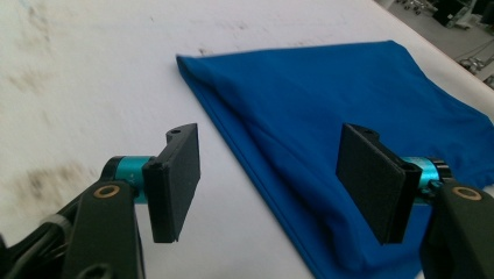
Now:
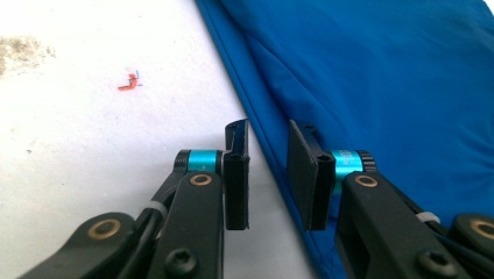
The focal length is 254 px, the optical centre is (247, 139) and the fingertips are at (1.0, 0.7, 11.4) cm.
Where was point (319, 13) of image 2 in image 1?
[291, 85]
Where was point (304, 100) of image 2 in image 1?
[303, 175]
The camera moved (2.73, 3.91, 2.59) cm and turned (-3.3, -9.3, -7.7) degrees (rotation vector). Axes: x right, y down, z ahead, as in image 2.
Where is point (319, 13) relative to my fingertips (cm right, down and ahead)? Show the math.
Same point in image 1: (291, 85)
Lens distortion: small
Corrected for the turn = (291, 85) rotated by (3.3, 9.3, 7.7) degrees = (344, 76)
Shift in y = 76 - 13 = 63 px
Pixels from centre = 76 - 139 = -63 px
Depth = (focal length · move down - pixels from centre · move ahead) / shift = (254 · 3.91 - (-63) · 2.59) / 63 = (993.14 - (-163.17)) / 63 = 1156.31 / 63 = 18.4 cm
Right of the camera = (x - centre x) · depth / focal length = (319 - 247) · 18.4 / 254 = 5.2 cm
Down from the camera = (y - centre y) · depth / focal length = (13 - 139) · 18.4 / 254 = -9.1 cm
Offset = (right, down, depth) - fingertips = (5.2, -9.1, 18.4) - (1.0, 0.7, 11.4) = (4.2, -9.8, 7.0) cm
Would closing now pinch that exact spot? no
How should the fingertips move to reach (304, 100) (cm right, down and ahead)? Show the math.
Same point in image 1: (303, 175)
Lens distortion: small
Corrected for the turn = (303, 175) rotated by (3.3, 9.3, 7.7) degrees = (343, 172)
Shift in y = 172 - 100 = 72 px
Pixels from centre = 172 - 139 = 33 px
Depth = (focal length · move down - pixels from centre · move ahead) / shift = (254 · 3.91 - 33 · 2.59) / 72 = (993.14 - 85.47) / 72 = 907.67 / 72 = 12.6 cm
Right of the camera = (x - centre x) · depth / focal length = (304 - 247) · 12.6 / 254 = 2.8 cm
Down from the camera = (y - centre y) · depth / focal length = (100 - 139) · 12.6 / 254 = -1.9 cm
Offset = (right, down, depth) - fingertips = (2.8, -1.9, 12.6) - (1.0, 0.7, 11.4) = (1.8, -2.6, 1.2) cm
Would closing now pinch that exact spot? no
